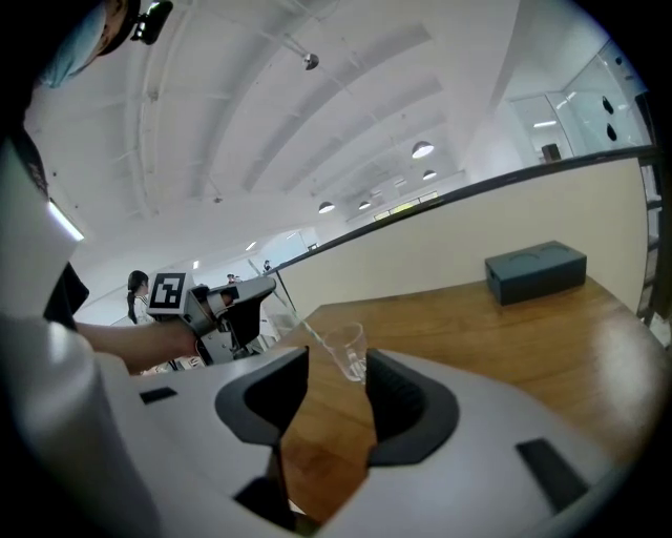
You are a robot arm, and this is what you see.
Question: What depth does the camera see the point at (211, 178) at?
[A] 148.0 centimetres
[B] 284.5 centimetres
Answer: [B] 284.5 centimetres

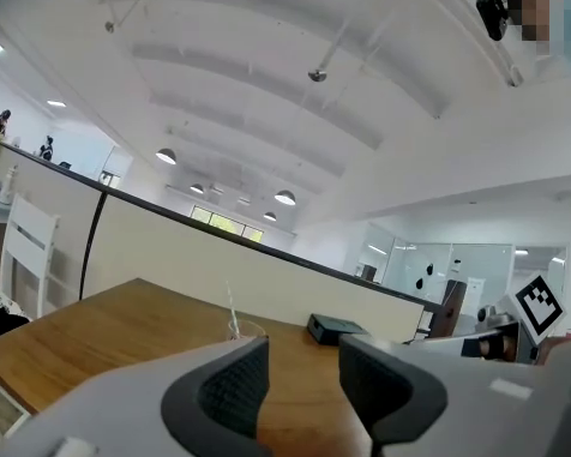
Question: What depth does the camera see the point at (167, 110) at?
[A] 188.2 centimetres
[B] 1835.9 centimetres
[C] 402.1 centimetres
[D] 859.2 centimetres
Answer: [C] 402.1 centimetres

